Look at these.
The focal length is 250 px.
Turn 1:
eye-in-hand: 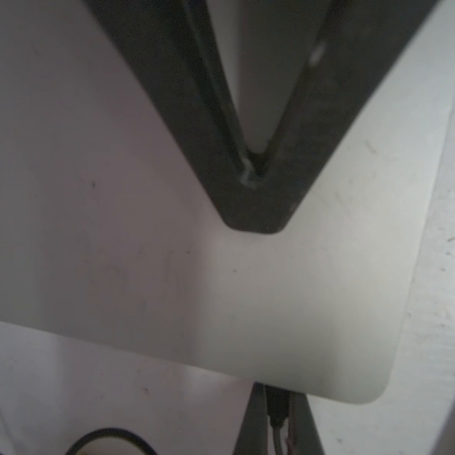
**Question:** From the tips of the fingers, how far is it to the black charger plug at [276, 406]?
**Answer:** 0.009 meters

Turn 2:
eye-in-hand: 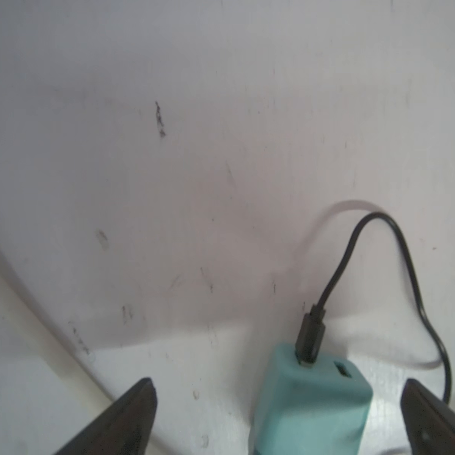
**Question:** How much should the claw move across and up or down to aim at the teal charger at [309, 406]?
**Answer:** 0.020 meters to the right and 0.012 meters down

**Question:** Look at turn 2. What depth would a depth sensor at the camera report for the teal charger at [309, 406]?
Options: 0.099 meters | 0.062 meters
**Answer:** 0.099 meters

